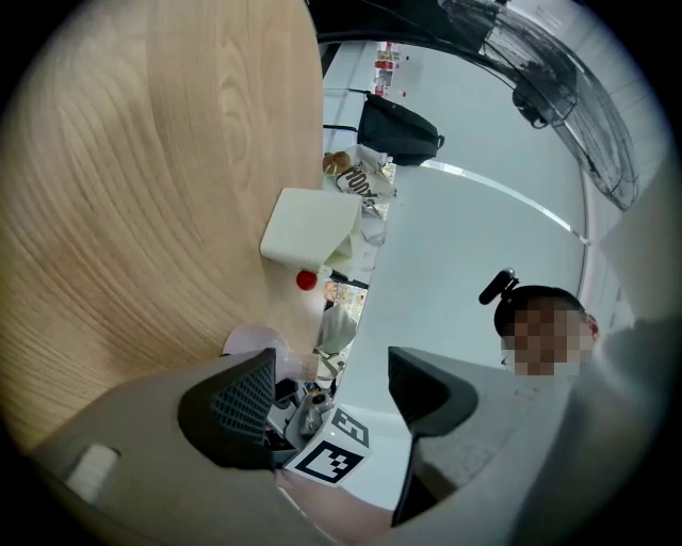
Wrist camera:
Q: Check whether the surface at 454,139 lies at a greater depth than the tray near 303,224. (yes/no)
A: Yes.
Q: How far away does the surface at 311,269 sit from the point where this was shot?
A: Approximately 6.9 inches.
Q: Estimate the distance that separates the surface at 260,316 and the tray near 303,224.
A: Approximately 5.6 inches.
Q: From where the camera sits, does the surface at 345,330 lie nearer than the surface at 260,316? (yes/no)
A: No.
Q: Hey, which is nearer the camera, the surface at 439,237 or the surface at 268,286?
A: The surface at 268,286.
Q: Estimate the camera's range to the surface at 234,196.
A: Approximately 4.8 inches.
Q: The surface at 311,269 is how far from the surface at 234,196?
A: Approximately 4.1 inches.
